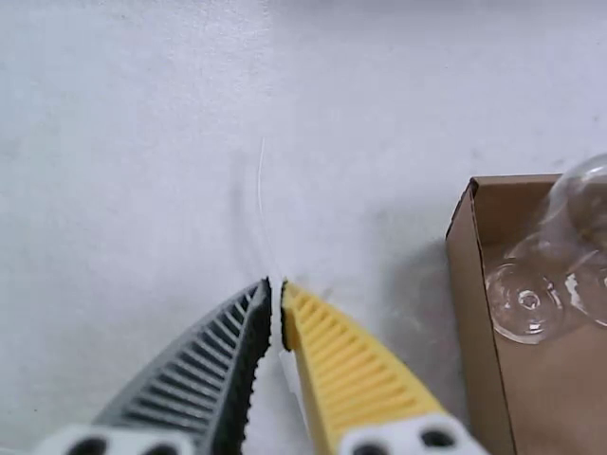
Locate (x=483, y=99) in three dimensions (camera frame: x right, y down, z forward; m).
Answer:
(0.104, -0.076, 0.251)

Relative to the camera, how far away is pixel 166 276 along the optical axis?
0.670 ft

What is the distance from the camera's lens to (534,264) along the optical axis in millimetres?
202

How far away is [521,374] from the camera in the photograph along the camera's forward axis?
185 mm

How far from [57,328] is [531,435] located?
0.21 meters

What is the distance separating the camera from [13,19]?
0.962 feet

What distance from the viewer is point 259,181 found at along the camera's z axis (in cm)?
22.8

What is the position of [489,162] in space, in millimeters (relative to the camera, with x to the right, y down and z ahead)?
(99, -35, 231)

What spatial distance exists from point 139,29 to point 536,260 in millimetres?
276

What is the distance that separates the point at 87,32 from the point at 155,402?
0.28 meters

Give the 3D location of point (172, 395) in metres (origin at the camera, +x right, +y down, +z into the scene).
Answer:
(-0.026, 0.033, 0.086)

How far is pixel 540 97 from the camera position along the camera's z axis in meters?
0.25

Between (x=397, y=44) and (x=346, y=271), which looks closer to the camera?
(x=346, y=271)

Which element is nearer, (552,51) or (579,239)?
(579,239)

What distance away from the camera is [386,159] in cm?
23.3

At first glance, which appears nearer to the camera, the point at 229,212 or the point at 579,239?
the point at 579,239

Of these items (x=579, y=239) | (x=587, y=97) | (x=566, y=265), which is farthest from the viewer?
(x=587, y=97)

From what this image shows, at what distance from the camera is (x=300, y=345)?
0.11 m

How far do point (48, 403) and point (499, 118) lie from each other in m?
0.27

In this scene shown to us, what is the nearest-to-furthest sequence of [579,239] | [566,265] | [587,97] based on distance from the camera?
[579,239] < [566,265] < [587,97]

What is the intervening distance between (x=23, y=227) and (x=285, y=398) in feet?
0.52

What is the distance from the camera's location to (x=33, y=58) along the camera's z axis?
0.28 m

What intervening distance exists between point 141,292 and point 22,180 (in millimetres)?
100
